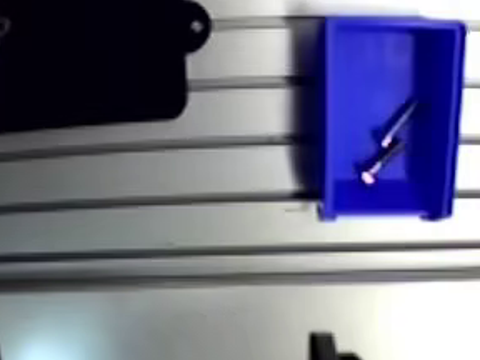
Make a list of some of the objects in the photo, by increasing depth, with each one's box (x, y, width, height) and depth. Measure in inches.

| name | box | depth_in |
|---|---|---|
| blue plastic bin | [320, 18, 145, 202] | 19.7 |
| metal screw | [358, 138, 45, 47] | 20.7 |

